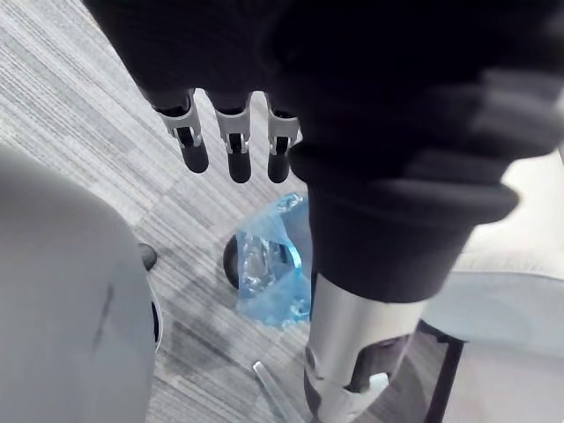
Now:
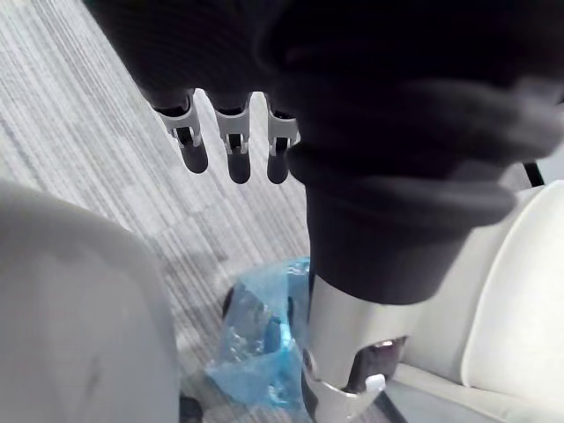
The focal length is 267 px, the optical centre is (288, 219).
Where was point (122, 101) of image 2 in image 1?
[49, 97]
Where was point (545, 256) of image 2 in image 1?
hidden
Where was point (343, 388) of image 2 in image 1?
on the gripper
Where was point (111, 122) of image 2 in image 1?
[47, 122]
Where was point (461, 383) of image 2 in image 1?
hidden
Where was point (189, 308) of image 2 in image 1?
[196, 278]
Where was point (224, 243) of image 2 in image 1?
[206, 212]
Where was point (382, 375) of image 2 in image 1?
on the gripper
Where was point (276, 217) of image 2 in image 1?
hidden
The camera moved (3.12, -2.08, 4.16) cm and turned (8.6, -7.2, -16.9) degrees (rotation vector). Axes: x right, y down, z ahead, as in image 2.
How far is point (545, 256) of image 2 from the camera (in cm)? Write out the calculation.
Same point in image 1: hidden, so can't triangulate
Estimated depth: about 50.5 cm
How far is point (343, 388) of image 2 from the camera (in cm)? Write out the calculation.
Same point in image 1: it moves with the camera, so can't triangulate
Estimated depth: about 10.9 cm
